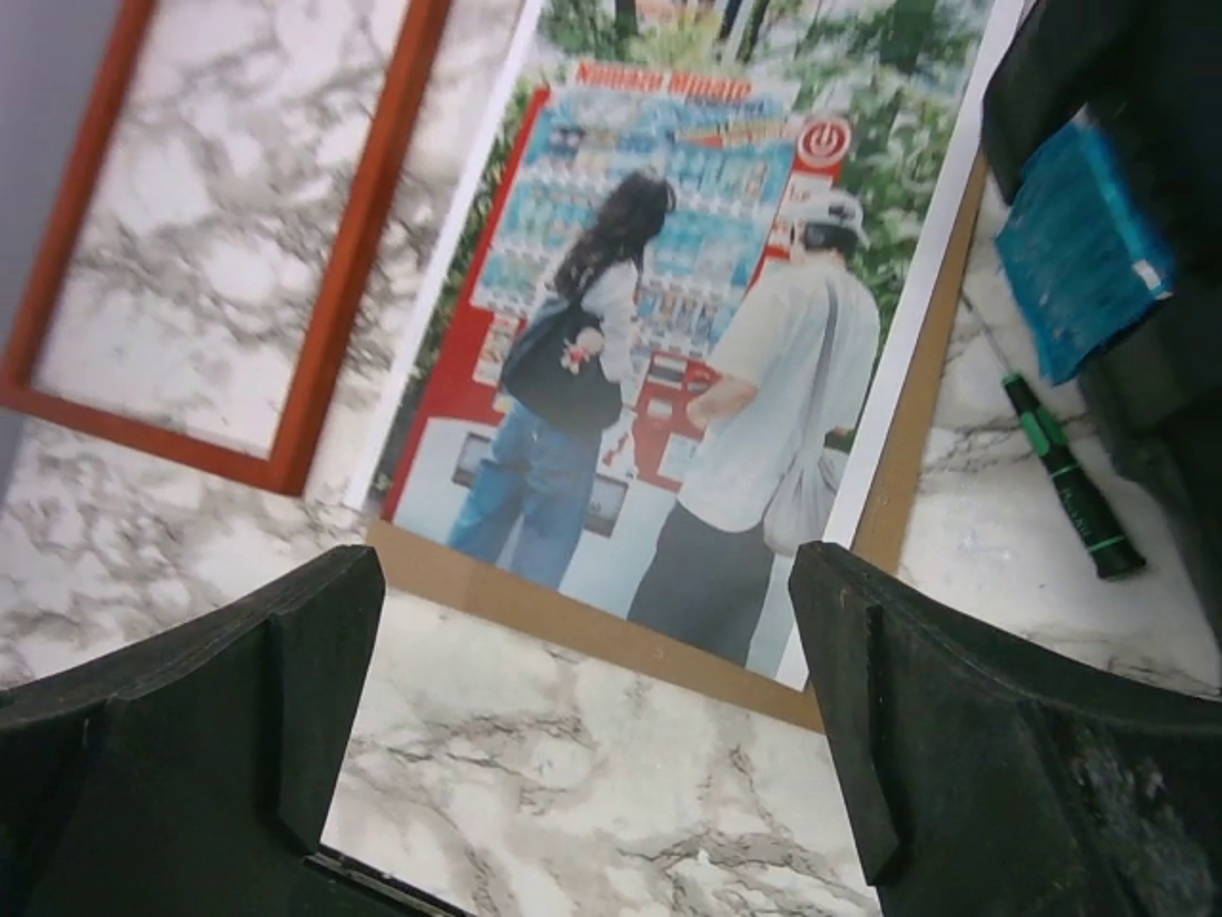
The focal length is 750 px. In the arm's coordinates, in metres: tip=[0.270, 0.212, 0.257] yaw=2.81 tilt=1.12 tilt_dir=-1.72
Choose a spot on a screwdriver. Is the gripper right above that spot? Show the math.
Screwdriver: at (1114, 554)
Spot straight below the gripper: (783, 598)
Gap right in the image ≈ 0.143 m
Gap up in the image ≈ 0.013 m
Image right, in the arm's axes = (cos(yaw), sin(yaw)) = (cos(2.81), sin(2.81)) = (-0.946, 0.326)
Image up, in the arm's axes = (-sin(yaw), cos(yaw)) = (-0.326, -0.946)
Move = gap right * image right + gap up * image up = 0.143 * (-0.946, 0.326) + 0.013 * (-0.326, -0.946) = (-0.140, 0.034) m
New position = tip + move = (0.270, 0.212) + (-0.140, 0.034) = (0.130, 0.246) m
Length of the move = sqrt((-0.140)^2 + 0.034^2) = 0.144 m
Lined up (within 0.02 m)? 0.144 >= 0.02, so no
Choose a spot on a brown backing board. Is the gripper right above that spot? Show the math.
Brown backing board: at (422, 568)
Spot straight below the gripper: (783, 598)
Gap right in the image ≈ -0.212 m
Gap up in the image ≈ 0.023 m
Image right, in the arm's axes = (cos(yaw), sin(yaw)) = (cos(2.81), sin(2.81)) = (-0.946, 0.326)
Image up, in the arm's axes = (-sin(yaw), cos(yaw)) = (-0.326, -0.946)
Move = gap right * image right + gap up * image up = -0.212 * (-0.946, 0.326) + 0.023 * (-0.326, -0.946) = (0.193, -0.091) m
New position = tip + move = (0.270, 0.212) + (0.193, -0.091) = (0.463, 0.121) m
Length of the move = sqrt(0.193^2 + (-0.091)^2) = 0.213 m
Lined up (within 0.02 m)? 0.213 >= 0.02, so no
